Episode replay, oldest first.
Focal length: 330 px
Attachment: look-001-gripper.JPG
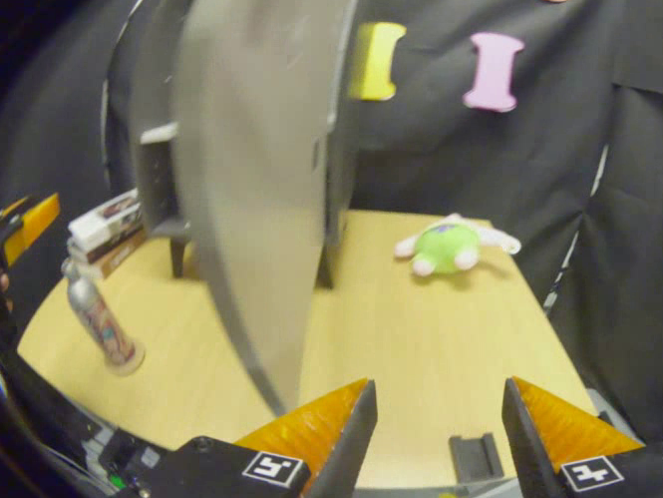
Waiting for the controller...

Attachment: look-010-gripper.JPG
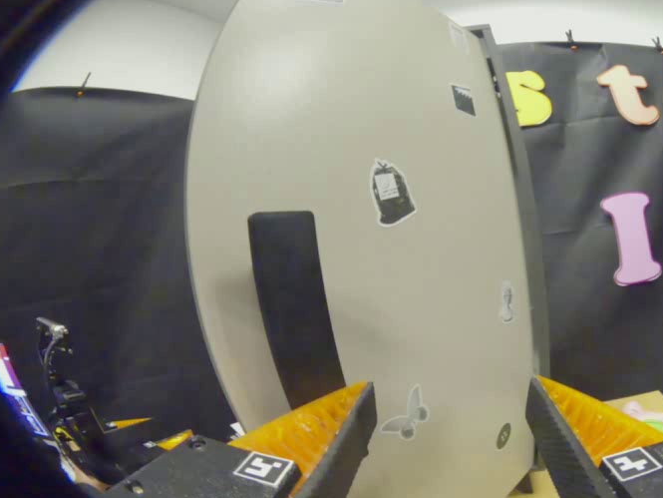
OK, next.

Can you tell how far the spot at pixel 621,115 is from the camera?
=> 58.3 centimeters.
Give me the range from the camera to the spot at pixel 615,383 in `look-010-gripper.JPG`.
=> 53.6 centimeters.
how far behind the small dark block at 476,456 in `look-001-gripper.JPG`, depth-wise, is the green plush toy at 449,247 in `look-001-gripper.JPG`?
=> 26.1 centimeters.
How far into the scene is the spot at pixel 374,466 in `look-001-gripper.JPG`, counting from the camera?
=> 25.4 centimeters.
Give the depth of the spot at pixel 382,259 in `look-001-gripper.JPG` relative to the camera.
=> 60.4 centimeters.
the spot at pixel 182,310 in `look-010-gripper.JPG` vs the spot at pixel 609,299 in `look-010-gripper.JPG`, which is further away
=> The spot at pixel 182,310 in `look-010-gripper.JPG`.
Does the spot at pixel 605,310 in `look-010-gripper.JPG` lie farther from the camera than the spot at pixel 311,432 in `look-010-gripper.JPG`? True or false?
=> True.
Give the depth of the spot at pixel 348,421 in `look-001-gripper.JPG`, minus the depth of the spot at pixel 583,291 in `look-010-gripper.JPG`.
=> -52.2 centimeters.
